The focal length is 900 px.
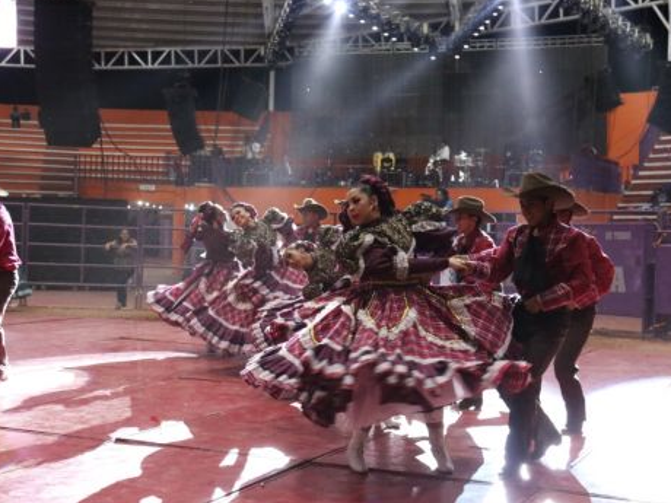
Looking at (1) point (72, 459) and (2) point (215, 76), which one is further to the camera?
(2) point (215, 76)

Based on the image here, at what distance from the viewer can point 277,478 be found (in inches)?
178

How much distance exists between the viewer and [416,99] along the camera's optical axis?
26.2m

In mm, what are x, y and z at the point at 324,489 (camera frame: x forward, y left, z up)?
(4352, 53, -1152)

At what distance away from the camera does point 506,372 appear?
14.3ft

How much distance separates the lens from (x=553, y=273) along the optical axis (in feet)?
15.8

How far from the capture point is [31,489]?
424cm

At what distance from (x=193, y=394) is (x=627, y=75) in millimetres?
20771

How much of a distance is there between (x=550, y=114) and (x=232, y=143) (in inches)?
374

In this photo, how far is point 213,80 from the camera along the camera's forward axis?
1125 inches

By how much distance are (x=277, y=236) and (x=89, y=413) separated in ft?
10.9

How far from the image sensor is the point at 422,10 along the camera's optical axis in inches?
1002

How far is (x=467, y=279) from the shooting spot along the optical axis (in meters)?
5.00

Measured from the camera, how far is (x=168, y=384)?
24.3 feet

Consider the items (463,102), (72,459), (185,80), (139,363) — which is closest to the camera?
(72,459)

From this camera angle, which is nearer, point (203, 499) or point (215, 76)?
point (203, 499)

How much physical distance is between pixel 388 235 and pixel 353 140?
72.9 ft

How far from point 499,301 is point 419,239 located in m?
0.54

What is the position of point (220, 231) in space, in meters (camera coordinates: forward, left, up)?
(9.14, 1.16, 0.21)

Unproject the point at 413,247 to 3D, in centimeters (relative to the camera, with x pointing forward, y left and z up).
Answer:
(472, -41, 2)

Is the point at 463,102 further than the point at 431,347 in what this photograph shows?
Yes

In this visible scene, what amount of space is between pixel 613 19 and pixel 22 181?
632 inches

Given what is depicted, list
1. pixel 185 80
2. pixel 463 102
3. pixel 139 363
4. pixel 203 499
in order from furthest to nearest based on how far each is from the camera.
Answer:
pixel 463 102, pixel 185 80, pixel 139 363, pixel 203 499
